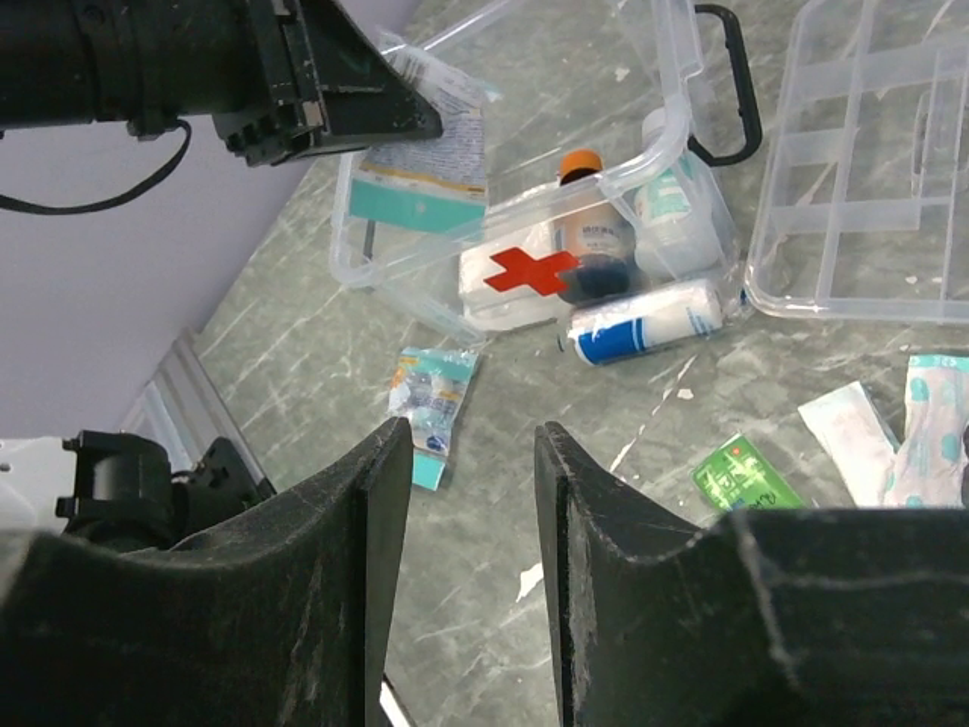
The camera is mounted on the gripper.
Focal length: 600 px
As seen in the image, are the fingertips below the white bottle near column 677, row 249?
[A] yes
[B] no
A
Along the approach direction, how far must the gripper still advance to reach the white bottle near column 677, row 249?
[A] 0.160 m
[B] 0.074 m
A
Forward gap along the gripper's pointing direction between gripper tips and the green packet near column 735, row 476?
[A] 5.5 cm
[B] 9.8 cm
A
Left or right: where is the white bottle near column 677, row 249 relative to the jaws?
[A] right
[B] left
A
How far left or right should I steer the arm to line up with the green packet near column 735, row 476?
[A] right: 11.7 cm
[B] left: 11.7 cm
A
